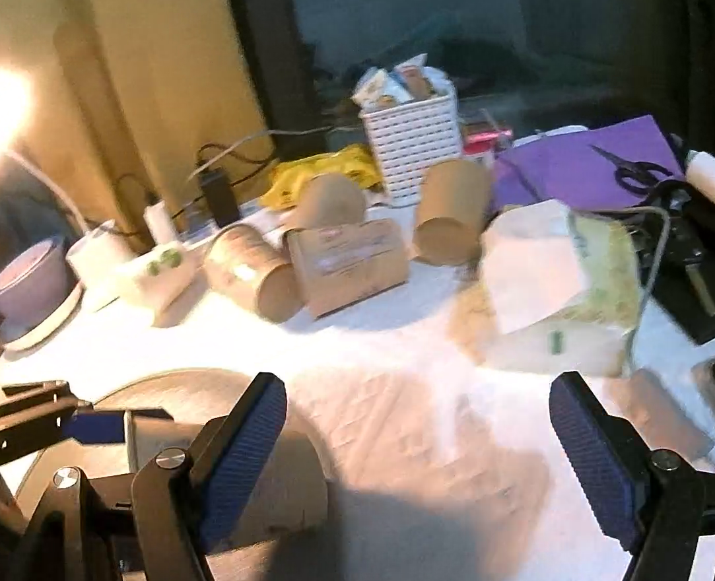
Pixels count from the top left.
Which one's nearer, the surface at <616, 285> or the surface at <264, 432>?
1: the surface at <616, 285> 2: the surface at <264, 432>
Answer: 2
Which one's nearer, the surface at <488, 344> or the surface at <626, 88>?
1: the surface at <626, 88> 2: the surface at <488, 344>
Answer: 2
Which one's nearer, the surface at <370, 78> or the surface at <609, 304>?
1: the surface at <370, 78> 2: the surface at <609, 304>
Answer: 2
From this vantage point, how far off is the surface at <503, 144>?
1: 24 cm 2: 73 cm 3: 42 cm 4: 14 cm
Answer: 3
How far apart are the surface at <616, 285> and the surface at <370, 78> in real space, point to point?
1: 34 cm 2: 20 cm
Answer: 1
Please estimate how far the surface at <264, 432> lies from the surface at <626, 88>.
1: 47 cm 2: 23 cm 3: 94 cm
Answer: 3
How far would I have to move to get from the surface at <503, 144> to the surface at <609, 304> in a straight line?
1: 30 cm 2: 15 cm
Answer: 1
